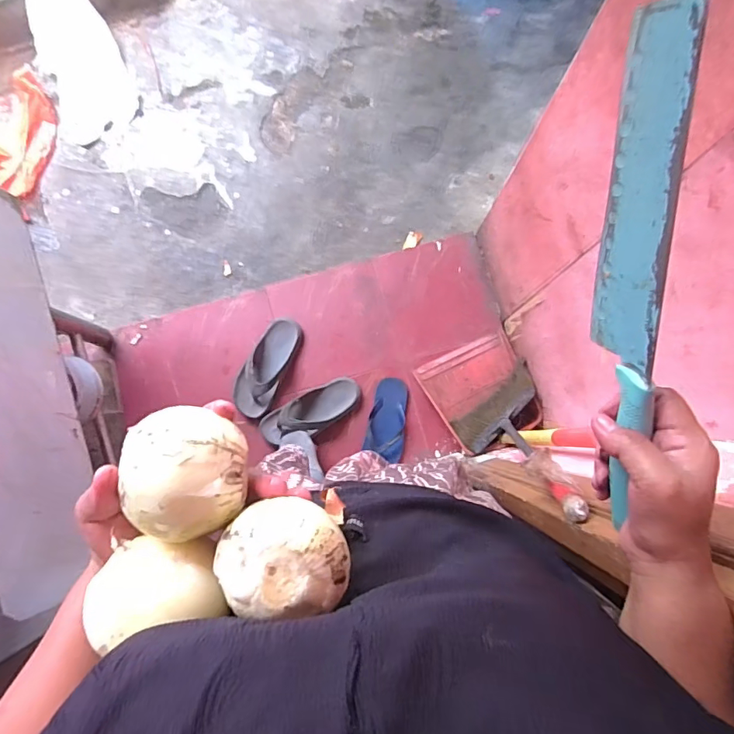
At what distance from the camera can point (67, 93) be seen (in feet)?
4.969

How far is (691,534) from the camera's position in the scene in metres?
0.260

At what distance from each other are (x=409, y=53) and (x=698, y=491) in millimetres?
1635

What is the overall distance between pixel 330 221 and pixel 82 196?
70.2 centimetres

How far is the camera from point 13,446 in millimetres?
779

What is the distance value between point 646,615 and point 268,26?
179.6cm

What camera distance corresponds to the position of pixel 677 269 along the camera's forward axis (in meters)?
0.577

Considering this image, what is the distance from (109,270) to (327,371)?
0.679m

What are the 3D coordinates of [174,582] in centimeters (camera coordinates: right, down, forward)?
(-10.1, 11.5, 25.3)

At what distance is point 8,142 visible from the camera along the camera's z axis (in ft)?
4.902

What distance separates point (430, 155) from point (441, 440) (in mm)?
858

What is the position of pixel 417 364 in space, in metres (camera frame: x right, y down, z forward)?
(0.143, -0.002, 1.329)

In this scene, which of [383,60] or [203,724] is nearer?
[203,724]

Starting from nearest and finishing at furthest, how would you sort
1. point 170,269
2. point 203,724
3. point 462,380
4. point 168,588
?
point 203,724
point 168,588
point 462,380
point 170,269

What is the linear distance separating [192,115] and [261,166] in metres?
0.258

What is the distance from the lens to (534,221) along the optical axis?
101.8cm

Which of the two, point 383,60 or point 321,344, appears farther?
point 383,60

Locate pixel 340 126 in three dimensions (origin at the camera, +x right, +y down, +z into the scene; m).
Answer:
(-0.072, -0.705, 1.515)

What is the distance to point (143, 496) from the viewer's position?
0.239 meters

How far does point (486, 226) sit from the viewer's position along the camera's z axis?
1305 mm

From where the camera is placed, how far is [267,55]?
5.113ft

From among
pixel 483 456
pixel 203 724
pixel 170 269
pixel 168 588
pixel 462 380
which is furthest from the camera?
pixel 170 269
